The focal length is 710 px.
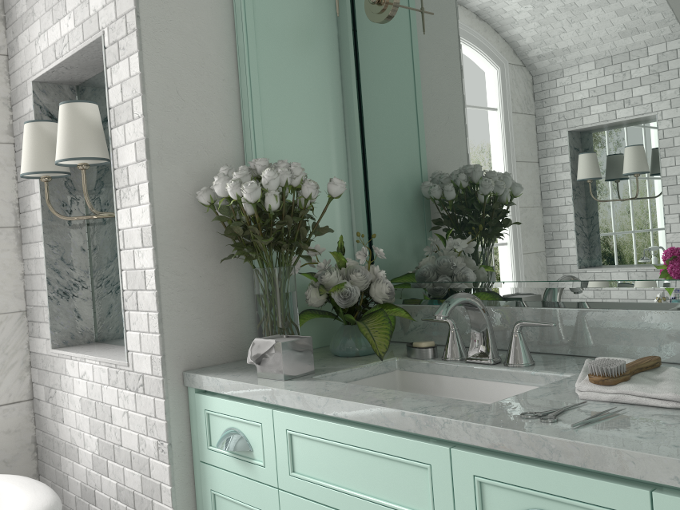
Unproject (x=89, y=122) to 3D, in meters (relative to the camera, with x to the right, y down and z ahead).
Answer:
(-0.85, -0.45, 2.37)

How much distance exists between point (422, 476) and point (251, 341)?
1.02 meters

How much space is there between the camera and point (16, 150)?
9.96 ft

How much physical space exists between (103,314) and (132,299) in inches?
27.4

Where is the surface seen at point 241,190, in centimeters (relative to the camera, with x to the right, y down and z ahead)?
(-28, -18, 201)

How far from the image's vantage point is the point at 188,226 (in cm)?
224

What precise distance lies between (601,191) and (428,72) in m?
0.73

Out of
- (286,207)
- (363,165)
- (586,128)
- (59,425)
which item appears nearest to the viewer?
(586,128)

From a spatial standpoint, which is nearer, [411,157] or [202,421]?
[202,421]

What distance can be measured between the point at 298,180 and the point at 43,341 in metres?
1.50

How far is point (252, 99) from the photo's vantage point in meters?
2.35

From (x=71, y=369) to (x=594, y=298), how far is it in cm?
192

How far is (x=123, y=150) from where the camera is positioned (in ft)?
7.43

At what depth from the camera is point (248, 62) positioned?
2347mm

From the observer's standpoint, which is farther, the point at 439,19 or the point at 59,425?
the point at 59,425

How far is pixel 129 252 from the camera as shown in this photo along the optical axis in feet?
7.48

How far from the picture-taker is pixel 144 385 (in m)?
2.27

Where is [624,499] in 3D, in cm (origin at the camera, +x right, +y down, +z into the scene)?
(46, 40, 116)

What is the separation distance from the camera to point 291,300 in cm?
214

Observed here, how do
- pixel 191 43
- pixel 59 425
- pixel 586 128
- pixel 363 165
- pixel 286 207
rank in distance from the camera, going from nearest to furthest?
pixel 586 128, pixel 286 207, pixel 191 43, pixel 363 165, pixel 59 425

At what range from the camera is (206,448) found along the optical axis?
2.14 m

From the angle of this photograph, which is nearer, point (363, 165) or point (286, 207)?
point (286, 207)

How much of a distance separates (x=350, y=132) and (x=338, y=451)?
1296 millimetres
